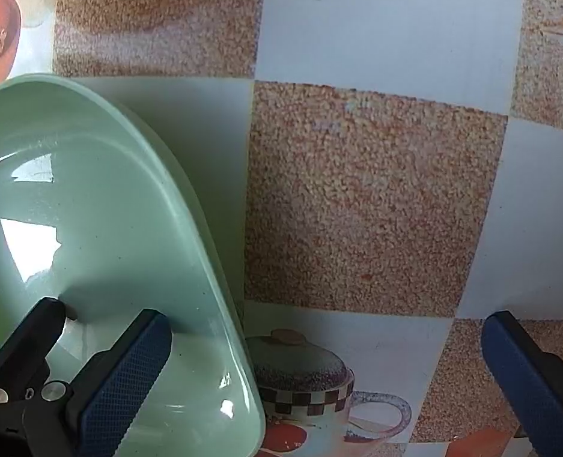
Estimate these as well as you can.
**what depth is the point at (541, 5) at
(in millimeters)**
~67 mm

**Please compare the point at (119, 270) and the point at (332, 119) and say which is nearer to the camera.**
The point at (332, 119)

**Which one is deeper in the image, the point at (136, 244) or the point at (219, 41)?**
The point at (136, 244)

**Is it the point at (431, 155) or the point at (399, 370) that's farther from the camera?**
The point at (399, 370)

